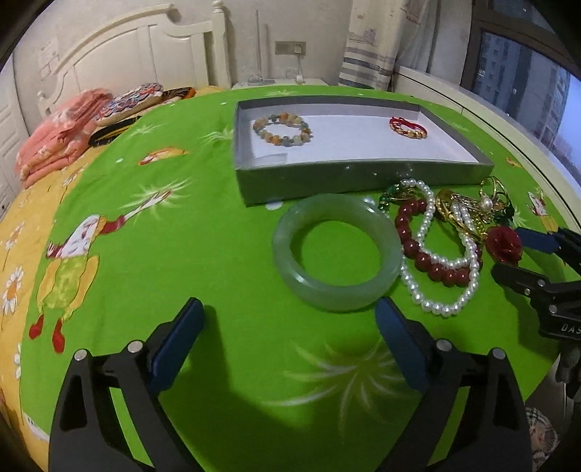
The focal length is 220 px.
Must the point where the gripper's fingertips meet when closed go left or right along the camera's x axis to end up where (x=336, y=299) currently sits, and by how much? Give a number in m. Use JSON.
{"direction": "right", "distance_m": 0.024}

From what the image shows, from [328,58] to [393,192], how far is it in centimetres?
132.9

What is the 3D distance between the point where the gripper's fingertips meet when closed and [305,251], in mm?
31

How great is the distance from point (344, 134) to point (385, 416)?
265 millimetres

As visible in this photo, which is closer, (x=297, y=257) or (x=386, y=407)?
(x=386, y=407)

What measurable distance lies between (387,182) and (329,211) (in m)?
0.063

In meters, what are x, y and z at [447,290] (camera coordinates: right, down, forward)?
(0.104, 0.034, 0.119)

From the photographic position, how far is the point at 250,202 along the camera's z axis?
0.163 meters

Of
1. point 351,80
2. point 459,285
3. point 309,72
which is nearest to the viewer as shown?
point 459,285

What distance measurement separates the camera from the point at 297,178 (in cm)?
15.4

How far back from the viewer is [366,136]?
23.7cm

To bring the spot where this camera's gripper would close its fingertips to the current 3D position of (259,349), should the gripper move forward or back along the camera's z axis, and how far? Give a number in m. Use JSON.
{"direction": "back", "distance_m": 0.026}

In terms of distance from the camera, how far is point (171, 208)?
16.8cm

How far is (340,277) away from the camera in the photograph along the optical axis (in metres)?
0.130

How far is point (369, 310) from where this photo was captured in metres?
0.116

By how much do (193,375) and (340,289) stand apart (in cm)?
9.0

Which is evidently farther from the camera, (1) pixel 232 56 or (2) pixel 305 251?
(1) pixel 232 56

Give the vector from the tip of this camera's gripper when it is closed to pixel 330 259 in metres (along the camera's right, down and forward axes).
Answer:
(0.026, -0.022, 0.007)

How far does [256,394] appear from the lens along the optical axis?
90 mm

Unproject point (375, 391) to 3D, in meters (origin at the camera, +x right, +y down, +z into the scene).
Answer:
(0.043, 0.077, 0.087)

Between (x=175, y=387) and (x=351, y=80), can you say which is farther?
(x=351, y=80)

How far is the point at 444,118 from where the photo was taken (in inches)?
13.56

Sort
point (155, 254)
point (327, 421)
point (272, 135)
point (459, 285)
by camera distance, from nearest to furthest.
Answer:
point (327, 421) < point (459, 285) < point (155, 254) < point (272, 135)

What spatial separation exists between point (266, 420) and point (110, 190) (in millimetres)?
263

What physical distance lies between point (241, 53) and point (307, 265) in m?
1.352

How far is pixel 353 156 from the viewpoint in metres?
0.208

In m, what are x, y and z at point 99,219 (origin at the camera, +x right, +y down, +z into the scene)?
(-0.190, -0.020, 0.164)
